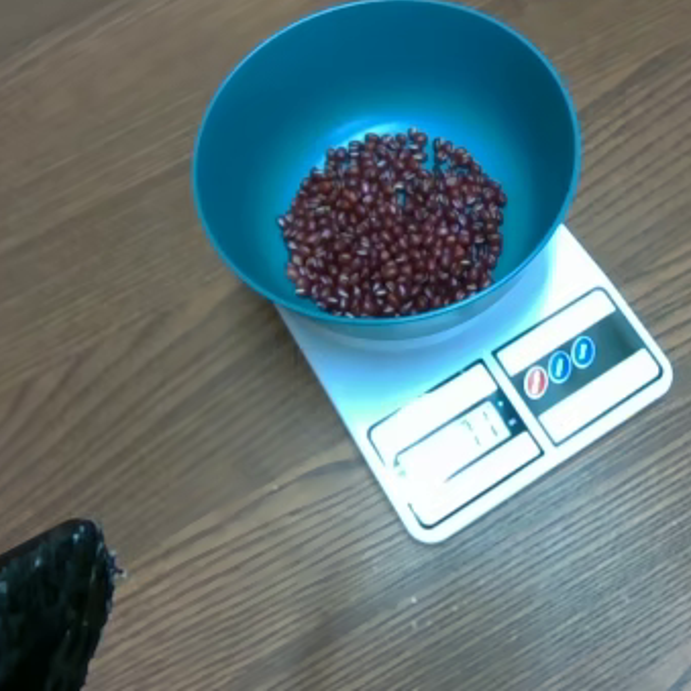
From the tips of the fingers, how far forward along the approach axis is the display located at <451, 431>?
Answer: 19.5 centimetres.
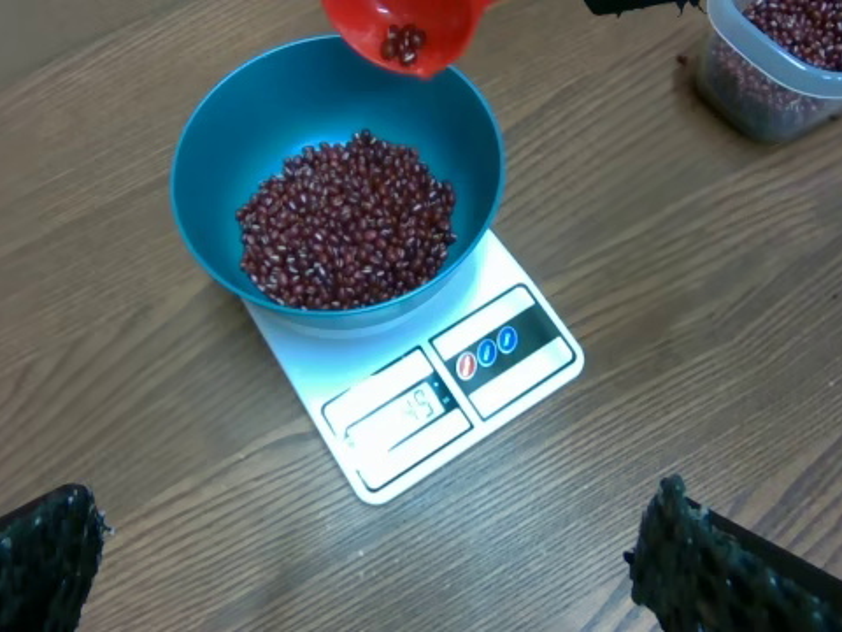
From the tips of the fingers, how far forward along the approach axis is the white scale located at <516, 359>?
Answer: 21.4 centimetres.
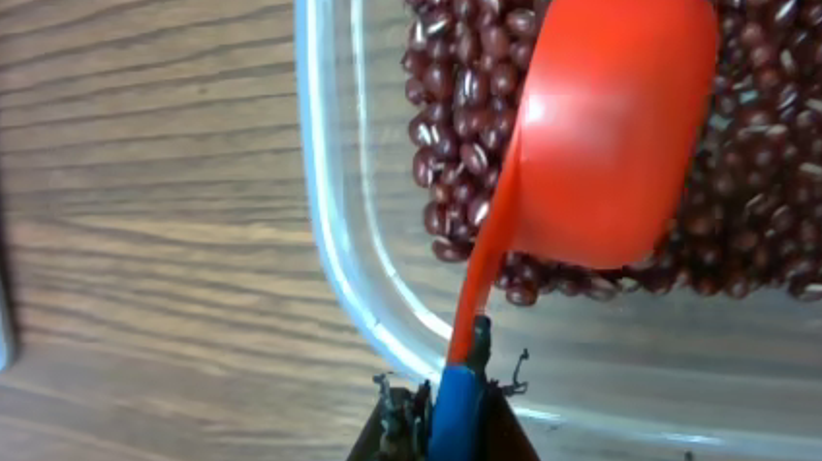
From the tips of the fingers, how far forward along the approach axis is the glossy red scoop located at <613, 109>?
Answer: 2.6 centimetres.
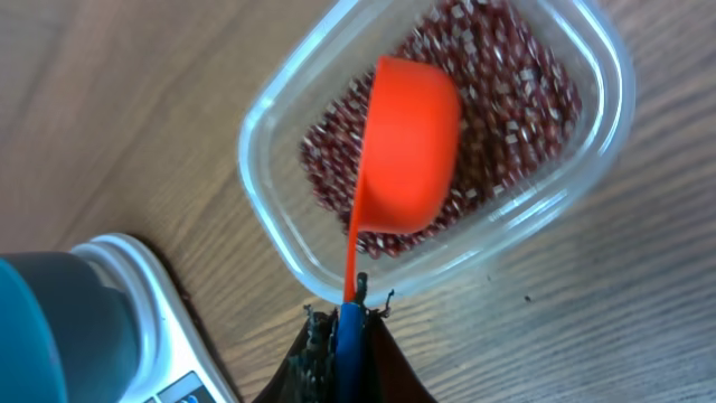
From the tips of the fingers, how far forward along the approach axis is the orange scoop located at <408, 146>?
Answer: 5.5 centimetres.
